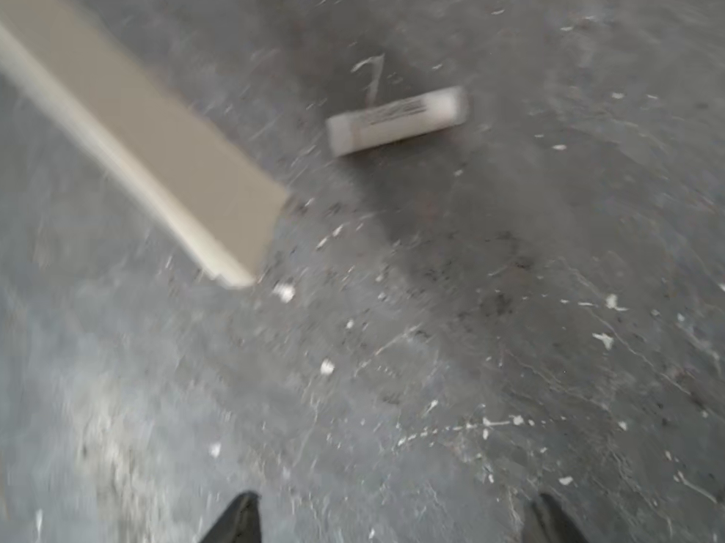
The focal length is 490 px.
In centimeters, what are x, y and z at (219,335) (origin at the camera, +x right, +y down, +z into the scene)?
(-8.5, 3.5, 30.6)

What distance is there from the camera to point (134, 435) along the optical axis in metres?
0.289

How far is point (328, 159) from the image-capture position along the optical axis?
0.349 metres

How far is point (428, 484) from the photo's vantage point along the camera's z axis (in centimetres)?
27.1

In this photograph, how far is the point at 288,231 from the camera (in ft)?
1.080

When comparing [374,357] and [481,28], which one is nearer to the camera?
[374,357]

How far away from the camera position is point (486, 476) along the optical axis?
271 mm

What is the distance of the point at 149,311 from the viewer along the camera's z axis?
1.031 ft

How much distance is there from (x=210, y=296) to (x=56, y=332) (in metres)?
0.091

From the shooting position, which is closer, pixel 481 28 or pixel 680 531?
pixel 680 531

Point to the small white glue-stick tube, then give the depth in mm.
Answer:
(398,121), 330 mm

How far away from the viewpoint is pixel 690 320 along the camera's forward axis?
0.966 ft

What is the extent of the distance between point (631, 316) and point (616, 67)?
0.195 meters

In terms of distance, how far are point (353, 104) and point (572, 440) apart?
257mm

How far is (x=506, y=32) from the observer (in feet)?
1.269

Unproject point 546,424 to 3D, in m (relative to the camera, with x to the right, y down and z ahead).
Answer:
(0.104, 0.080, 0.278)

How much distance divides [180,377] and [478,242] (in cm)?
19.7

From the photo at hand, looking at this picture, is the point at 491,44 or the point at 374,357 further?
the point at 491,44
